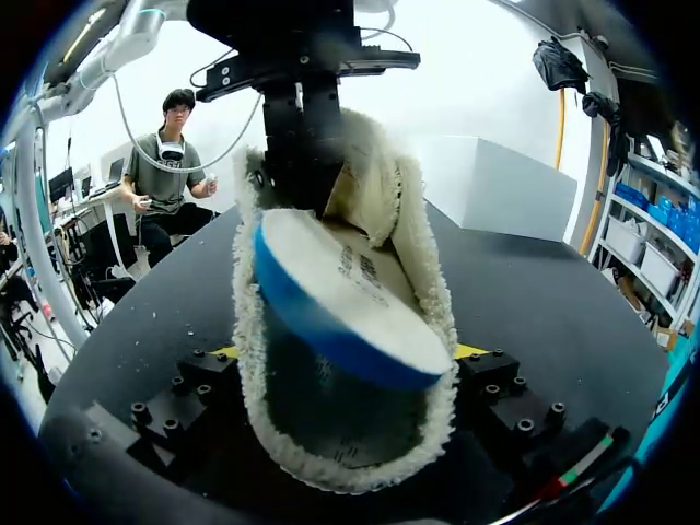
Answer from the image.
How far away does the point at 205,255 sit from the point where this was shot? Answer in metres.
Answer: That's 0.203 metres.
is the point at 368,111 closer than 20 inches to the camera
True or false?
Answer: False.
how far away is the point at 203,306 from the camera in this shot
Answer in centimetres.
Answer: It's 14.0 centimetres away.
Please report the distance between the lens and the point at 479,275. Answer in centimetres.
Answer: Looks like 20.6 centimetres.
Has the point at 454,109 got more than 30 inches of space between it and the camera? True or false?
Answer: True.
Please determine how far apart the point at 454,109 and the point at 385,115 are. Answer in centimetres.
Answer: They're about 48.9 centimetres apart.
